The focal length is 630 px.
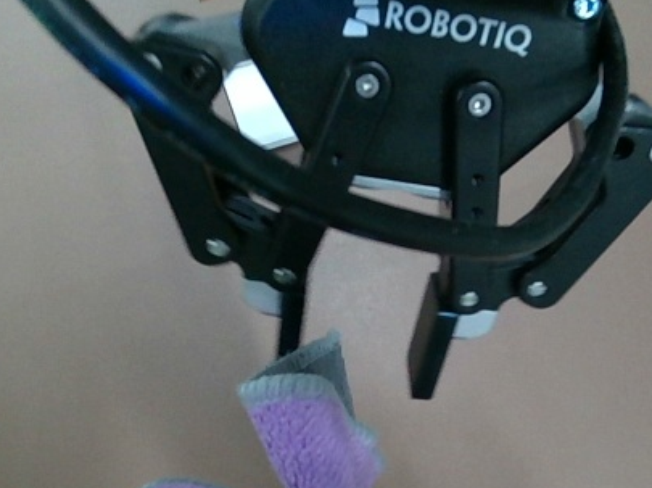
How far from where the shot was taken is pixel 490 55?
138 mm

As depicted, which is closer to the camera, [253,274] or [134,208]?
[253,274]

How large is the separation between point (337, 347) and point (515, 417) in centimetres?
25.4

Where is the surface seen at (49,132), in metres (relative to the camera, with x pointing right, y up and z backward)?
(-0.259, 0.103, -0.614)

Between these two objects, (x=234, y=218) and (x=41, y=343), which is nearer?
(x=234, y=218)

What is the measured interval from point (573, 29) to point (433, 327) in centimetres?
9.3

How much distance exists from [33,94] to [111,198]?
156 mm

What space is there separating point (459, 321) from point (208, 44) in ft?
0.336

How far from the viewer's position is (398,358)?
48.2cm

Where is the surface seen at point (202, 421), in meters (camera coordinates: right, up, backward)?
(-0.093, -0.134, -0.469)

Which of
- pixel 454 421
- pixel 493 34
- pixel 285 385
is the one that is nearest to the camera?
pixel 493 34

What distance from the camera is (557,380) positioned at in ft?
1.522

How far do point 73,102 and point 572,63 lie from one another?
0.583 m

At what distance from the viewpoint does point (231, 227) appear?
179 mm

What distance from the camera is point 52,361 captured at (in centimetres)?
50.2

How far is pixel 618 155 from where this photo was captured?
15.2 cm

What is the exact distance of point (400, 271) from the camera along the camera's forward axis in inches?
20.40

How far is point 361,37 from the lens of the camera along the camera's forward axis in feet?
0.458

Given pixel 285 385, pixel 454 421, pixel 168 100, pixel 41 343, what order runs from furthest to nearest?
pixel 41 343 → pixel 454 421 → pixel 285 385 → pixel 168 100

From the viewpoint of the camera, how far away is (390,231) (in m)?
0.119

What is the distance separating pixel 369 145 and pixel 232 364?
1.214ft

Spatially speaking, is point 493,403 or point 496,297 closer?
point 496,297

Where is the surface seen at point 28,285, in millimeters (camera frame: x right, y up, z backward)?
(-248, -36, -536)
